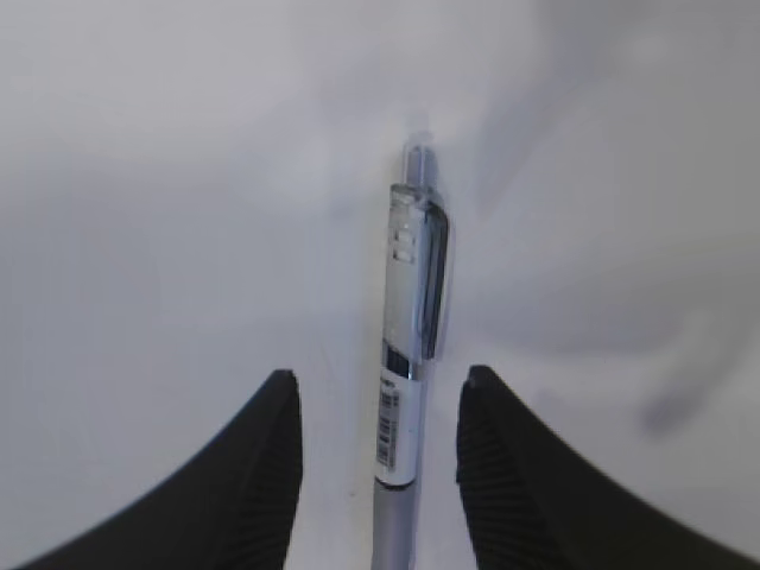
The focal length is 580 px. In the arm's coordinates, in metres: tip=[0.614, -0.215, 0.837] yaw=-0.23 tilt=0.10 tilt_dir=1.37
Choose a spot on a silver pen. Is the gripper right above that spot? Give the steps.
Silver pen: pixel (418, 225)
Where the gripper would land: (374, 302)
Offset right in the image ≈ 0.011 m
Offset up in the image ≈ 0.023 m
Image right, in the arm's axes = (cos(yaw), sin(yaw)) = (cos(-0.23), sin(-0.23)) = (0.974, -0.228)
Image up, in the arm's axes = (-sin(yaw), cos(yaw)) = (0.228, 0.974)
Move = offset right × image right + offset up × image up = 0.011 × (0.974, -0.228) + 0.023 × (0.228, 0.974) = (0.016, 0.020) m
Goal = tip + move = (0.614, -0.215) + (0.016, 0.020) = (0.630, -0.195) m
Distance to move = √(0.016² + 0.020²) = 0.026 m
Lined up (within 0.02 m)? 0.026 ≥ 0.02, so no
